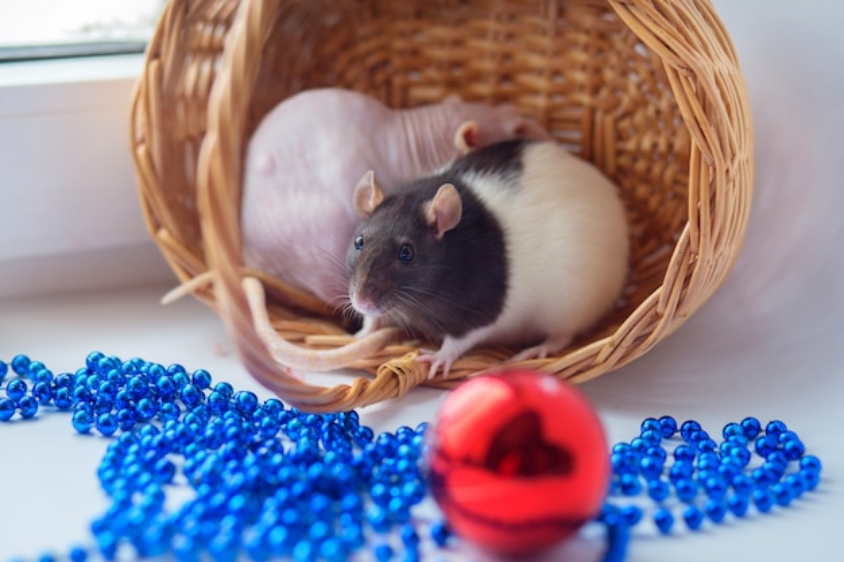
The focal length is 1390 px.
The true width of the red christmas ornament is 5.7 centimetres.
